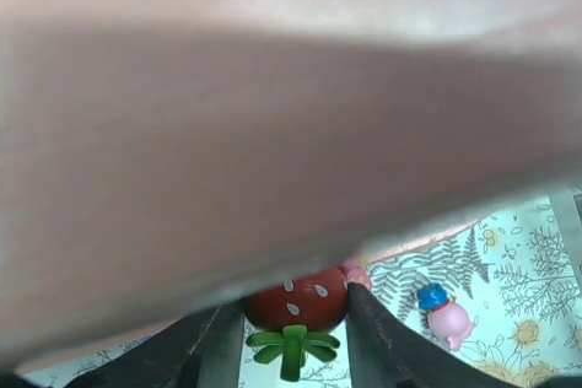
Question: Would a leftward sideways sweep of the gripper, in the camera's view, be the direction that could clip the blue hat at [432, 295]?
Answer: No.

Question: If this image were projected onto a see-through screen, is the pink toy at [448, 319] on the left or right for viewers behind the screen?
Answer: Left.

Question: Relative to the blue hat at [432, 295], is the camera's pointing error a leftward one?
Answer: Yes.

